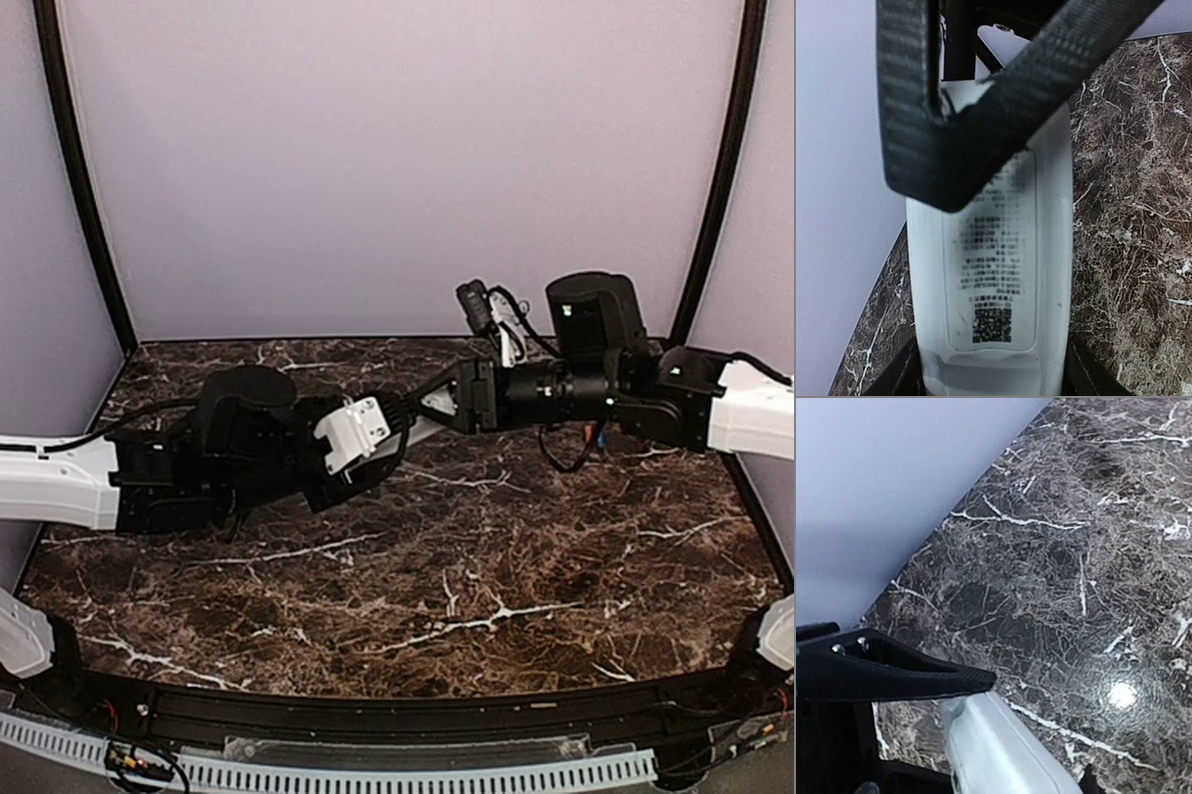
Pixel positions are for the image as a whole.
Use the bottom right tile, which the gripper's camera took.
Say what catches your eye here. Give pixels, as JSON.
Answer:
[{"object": "remote", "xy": [1016, 785]}]

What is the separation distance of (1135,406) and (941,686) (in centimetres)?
60.0

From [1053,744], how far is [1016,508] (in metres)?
0.360

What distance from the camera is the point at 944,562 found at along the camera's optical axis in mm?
633

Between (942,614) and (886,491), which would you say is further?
(886,491)

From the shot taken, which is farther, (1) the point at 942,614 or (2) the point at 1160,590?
(1) the point at 942,614

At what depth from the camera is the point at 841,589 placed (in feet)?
2.301

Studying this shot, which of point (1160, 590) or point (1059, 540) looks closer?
point (1160, 590)

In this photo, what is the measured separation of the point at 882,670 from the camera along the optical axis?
0.141m

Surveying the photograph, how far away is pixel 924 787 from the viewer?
178mm

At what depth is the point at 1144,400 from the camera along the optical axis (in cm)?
56.8

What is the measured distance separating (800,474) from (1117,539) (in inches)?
19.59

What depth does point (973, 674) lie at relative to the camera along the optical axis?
0.492ft

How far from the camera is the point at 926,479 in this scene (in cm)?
71.4

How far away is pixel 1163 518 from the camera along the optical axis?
1.434 feet

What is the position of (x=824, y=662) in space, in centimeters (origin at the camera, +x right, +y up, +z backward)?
(-6.2, -2.4, -13.7)

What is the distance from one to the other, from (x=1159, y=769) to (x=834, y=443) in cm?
64.2

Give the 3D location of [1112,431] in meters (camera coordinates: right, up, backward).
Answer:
(0.186, 0.254, -0.570)
